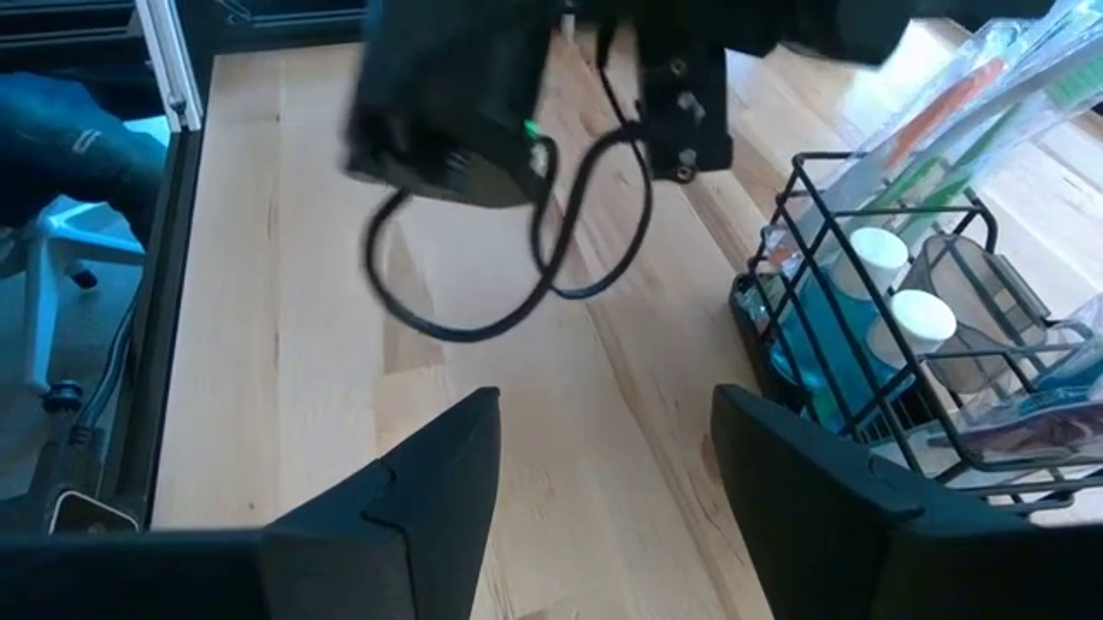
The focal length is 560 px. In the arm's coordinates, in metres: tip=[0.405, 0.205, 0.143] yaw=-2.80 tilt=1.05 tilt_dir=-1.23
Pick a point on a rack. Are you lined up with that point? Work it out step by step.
Rack: pixel (955, 467)
Going straight down, the gripper lands at: (592, 590)
Offset right in the image ≈ 0.110 m
Offset up in the image ≈ 0.015 m
Image right, in the arm's axes = (cos(yaw), sin(yaw)) = (cos(-2.80), sin(-2.80)) = (-0.942, -0.335)
Image up, in the arm's axes = (-sin(yaw), cos(yaw)) = (0.335, -0.942)
Move = offset right × image right + offset up × image up = 0.110 × (-0.942, -0.335) + 0.015 × (0.335, -0.942) = (-0.099, -0.051) m
Target = tip + move = (0.405, 0.205) + (-0.099, -0.051) = (0.306, 0.154) m
Distance to move = √((-0.099)² + (-0.051)²) = 0.111 m
Lined up (within 0.02 m)? 0.111 ≥ 0.02, so no
